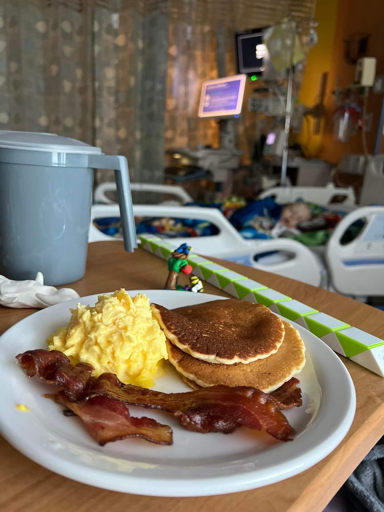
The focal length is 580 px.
**Question:** What's the overall length of the bacon strip located at [181, 405]?
**Answer:** ~17.6cm

**Question:** Depth to the pancake located at [241, 372], please.
**Answer:** ~40.5cm

**Question:** Looking at this photo, what's the depth of the scrambled egg located at [114, 338]?
**Answer:** ~40.1cm

**Question:** Distance of the small toy figurine located at [178, 266] from the lens?
**Answer:** ~57.8cm

